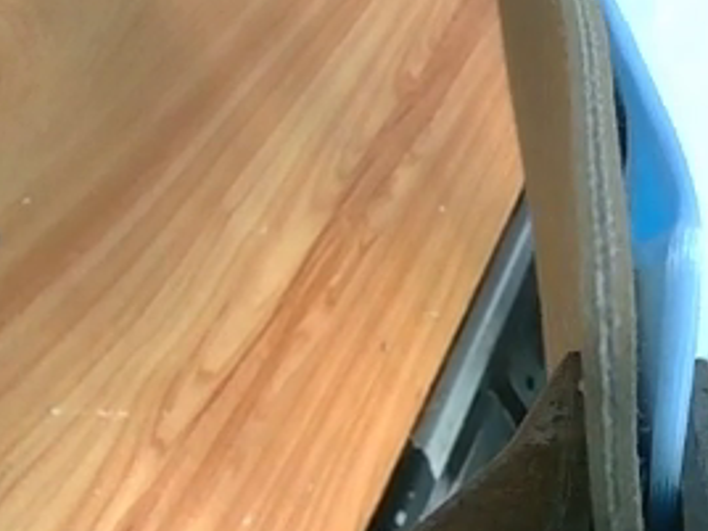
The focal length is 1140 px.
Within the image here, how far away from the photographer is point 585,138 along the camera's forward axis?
95 mm

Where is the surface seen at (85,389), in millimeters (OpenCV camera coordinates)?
(-59, 28, 288)

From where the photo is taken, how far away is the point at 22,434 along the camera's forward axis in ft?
0.895

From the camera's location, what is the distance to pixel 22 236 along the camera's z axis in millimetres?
285

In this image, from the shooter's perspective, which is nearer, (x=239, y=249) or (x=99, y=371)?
(x=99, y=371)

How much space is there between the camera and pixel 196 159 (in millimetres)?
335

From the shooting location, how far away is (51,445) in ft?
0.910

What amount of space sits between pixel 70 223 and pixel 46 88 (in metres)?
0.033

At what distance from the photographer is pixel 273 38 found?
14.72 inches

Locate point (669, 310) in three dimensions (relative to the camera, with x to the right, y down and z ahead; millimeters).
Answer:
(27, 4, 96)

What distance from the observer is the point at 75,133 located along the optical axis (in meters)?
0.303

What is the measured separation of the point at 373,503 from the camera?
362 millimetres

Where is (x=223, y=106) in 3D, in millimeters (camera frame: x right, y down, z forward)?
(-35, -46, 348)

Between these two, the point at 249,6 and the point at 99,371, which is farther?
the point at 249,6

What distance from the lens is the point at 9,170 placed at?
285 mm

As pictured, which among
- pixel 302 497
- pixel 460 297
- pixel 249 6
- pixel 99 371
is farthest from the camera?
pixel 460 297

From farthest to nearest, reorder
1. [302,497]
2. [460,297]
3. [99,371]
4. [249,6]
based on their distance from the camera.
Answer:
[460,297], [249,6], [302,497], [99,371]

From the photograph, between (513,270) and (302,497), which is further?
(513,270)

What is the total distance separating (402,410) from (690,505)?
295 millimetres

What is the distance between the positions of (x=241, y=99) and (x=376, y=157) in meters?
0.065

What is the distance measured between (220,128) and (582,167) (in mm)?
257

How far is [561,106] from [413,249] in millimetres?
312
